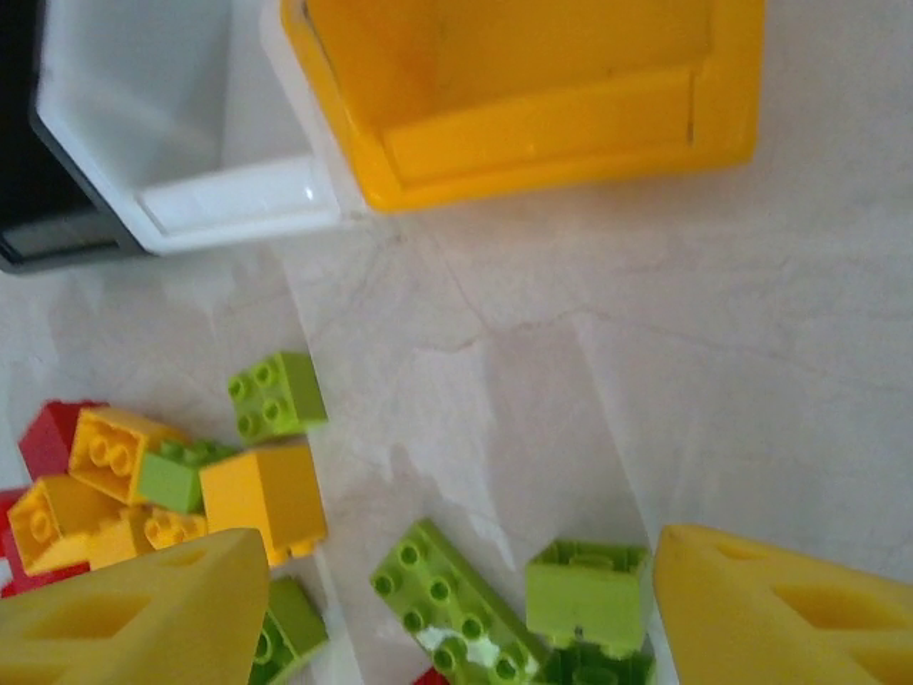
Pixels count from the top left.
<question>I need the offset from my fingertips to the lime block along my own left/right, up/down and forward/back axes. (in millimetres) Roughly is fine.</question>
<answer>35 mm right / 54 mm down / 40 mm forward</answer>
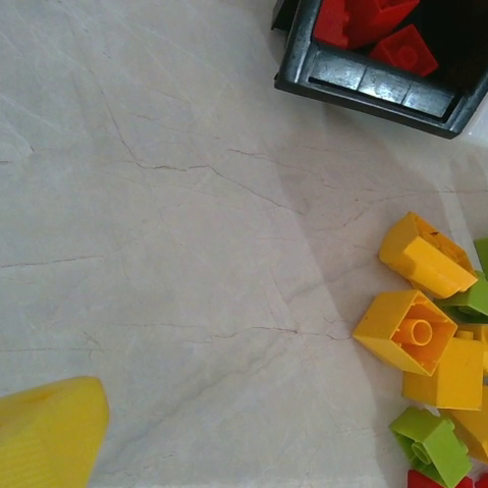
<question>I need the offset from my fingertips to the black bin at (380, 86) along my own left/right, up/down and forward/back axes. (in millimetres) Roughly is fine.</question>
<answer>43 mm right / 55 mm up / 170 mm forward</answer>
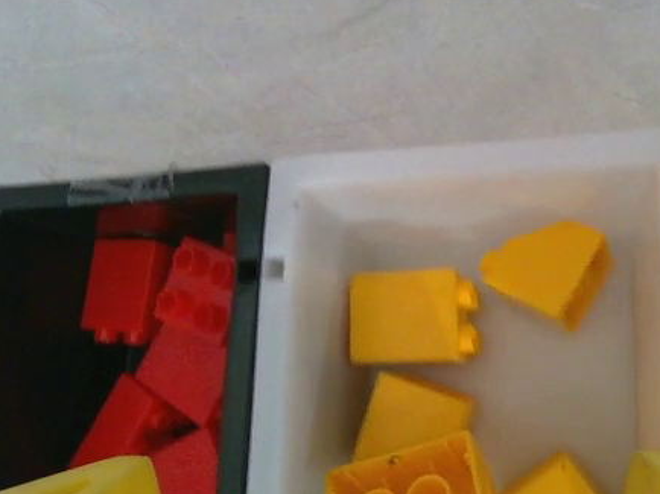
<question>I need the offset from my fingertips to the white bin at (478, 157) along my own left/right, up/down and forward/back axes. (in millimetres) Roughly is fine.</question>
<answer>26 mm right / 25 mm up / 94 mm forward</answer>
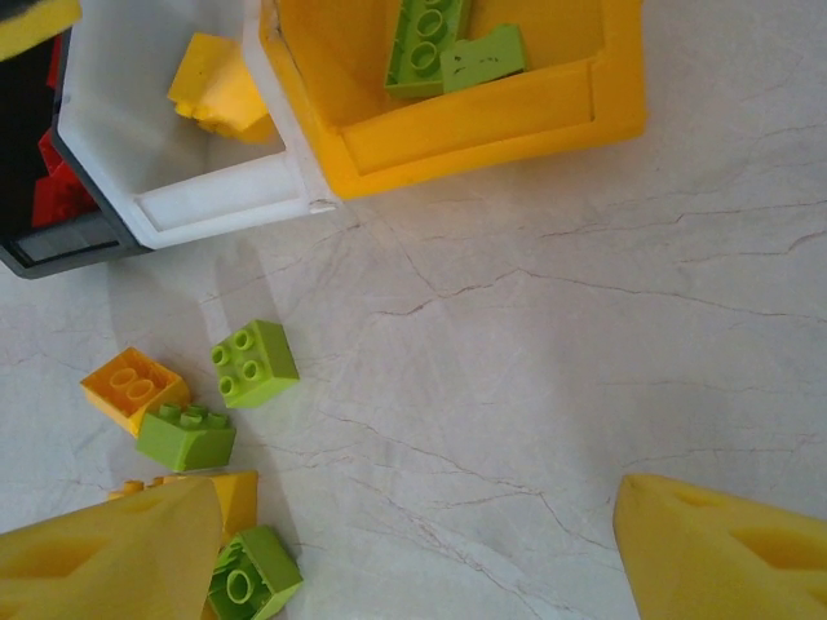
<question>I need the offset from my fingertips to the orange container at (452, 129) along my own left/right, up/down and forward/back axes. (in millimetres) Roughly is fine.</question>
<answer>14 mm right / 51 mm up / 126 mm forward</answer>
